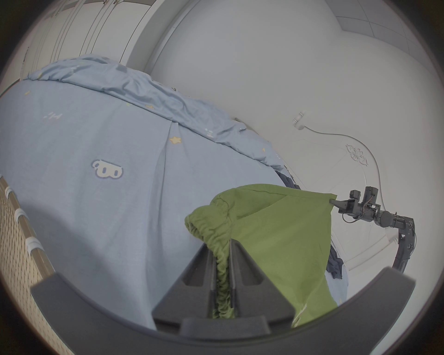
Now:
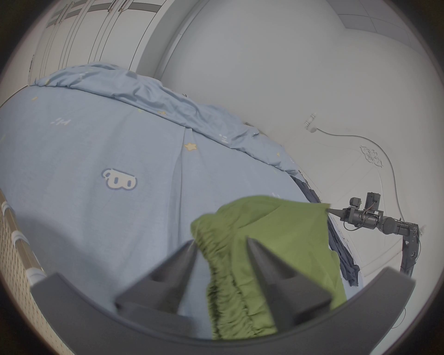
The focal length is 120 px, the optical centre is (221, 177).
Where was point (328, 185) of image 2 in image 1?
[313, 181]
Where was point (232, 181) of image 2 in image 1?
[214, 173]
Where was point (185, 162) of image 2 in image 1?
[169, 155]
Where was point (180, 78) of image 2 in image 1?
[171, 71]
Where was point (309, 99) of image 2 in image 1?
[299, 97]
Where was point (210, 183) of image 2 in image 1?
[192, 174]
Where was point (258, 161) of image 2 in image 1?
[243, 156]
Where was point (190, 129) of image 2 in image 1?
[176, 123]
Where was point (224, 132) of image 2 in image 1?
[210, 127]
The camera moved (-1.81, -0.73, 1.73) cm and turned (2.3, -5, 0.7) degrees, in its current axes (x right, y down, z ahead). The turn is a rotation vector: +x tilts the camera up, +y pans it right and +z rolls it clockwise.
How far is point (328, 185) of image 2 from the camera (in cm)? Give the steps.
Match in image 1: (313, 181)
Lens distortion: too large to triangulate
Depth ~ 77.2 cm
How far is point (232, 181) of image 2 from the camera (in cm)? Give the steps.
Match in image 1: (214, 173)
Lens distortion: small
Corrected for the turn = (214, 173) rotated by (-2.3, 5, -0.7) degrees = (224, 178)
Shift in x = 224 - 232 = -8 px, too small to triangulate
Depth ~ 28.7 cm
